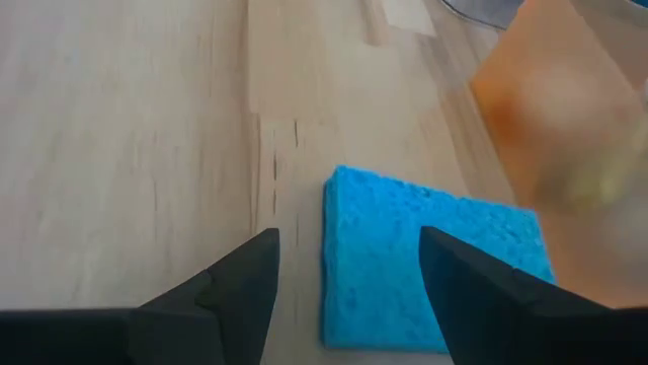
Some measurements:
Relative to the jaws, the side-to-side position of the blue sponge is 1.1 cm right.
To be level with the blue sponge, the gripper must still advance 1.9 cm.
